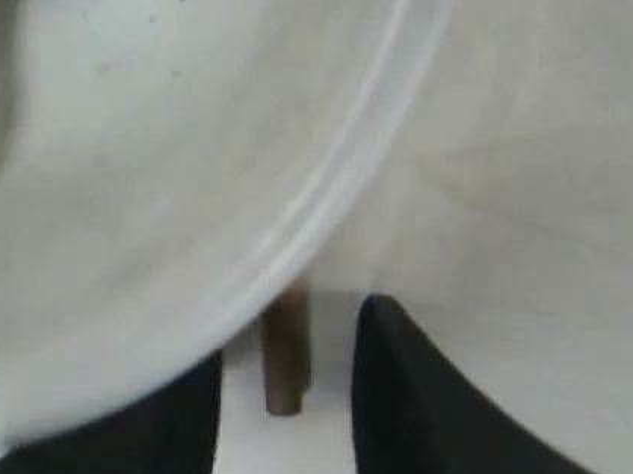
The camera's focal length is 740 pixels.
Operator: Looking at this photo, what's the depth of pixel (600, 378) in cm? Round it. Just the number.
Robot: 12
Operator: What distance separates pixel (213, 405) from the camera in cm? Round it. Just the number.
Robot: 11
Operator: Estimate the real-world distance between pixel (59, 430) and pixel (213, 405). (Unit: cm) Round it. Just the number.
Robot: 4
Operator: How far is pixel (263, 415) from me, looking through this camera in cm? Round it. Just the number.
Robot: 13
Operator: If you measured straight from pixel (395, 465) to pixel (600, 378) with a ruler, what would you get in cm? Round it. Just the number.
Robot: 5
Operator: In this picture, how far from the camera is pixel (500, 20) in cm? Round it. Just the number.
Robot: 11
